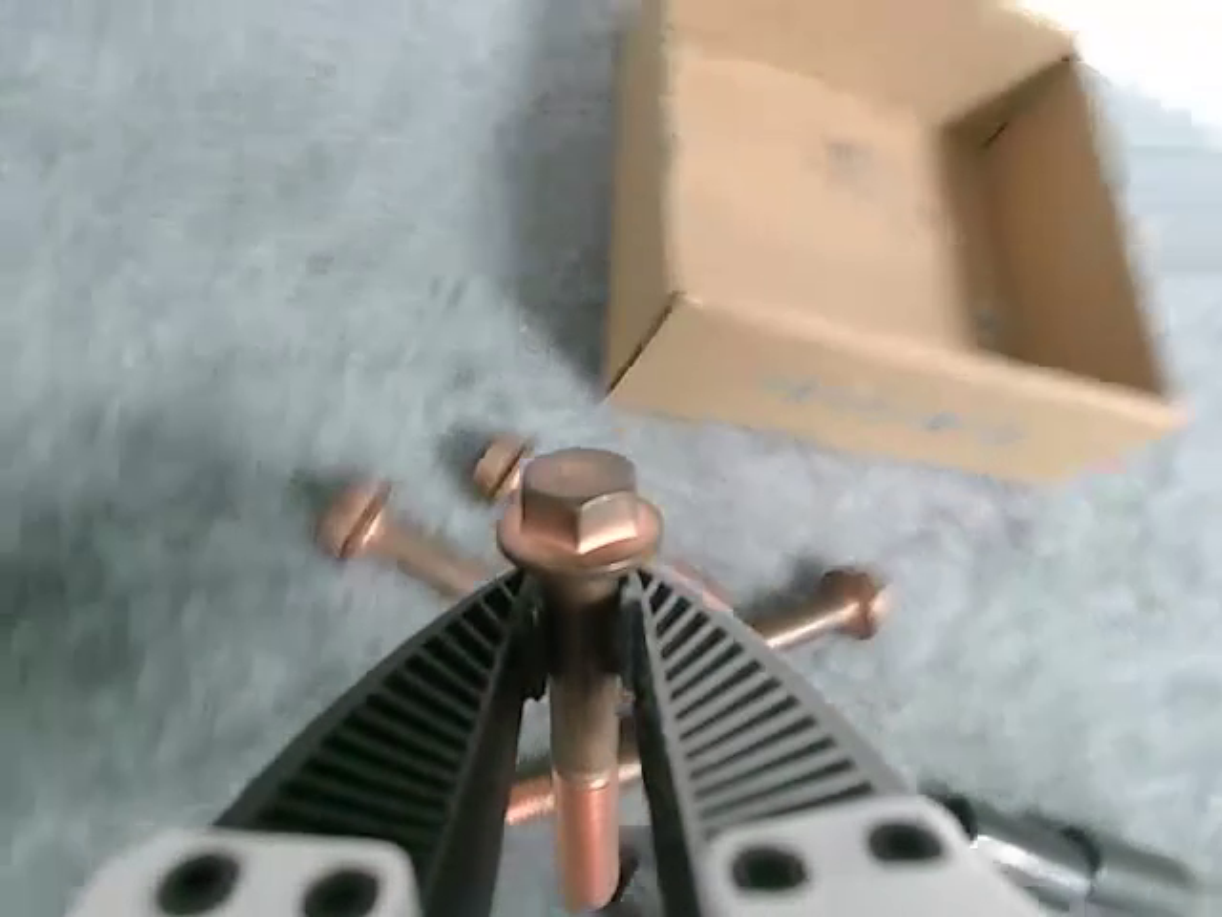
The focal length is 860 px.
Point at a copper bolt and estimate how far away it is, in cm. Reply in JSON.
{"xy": [358, 526], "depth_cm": 18.8}
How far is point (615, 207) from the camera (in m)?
0.270
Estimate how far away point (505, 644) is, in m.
0.109
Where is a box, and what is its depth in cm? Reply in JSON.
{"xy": [867, 239], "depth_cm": 30.5}
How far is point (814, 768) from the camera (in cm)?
8.5
